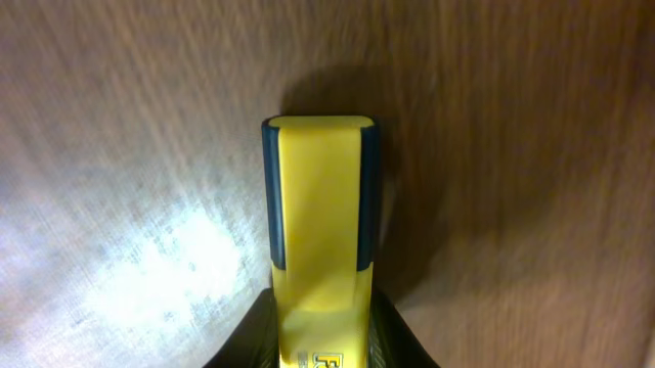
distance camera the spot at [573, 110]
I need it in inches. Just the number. 2.9
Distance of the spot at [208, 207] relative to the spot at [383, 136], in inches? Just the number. 1.9
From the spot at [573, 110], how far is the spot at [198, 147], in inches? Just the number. 3.4
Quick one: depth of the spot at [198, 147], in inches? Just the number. 3.2
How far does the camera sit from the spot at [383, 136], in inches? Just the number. 3.1
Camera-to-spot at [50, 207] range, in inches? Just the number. 3.6
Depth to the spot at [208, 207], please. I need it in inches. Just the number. 3.5
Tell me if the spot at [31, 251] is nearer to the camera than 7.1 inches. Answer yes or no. Yes
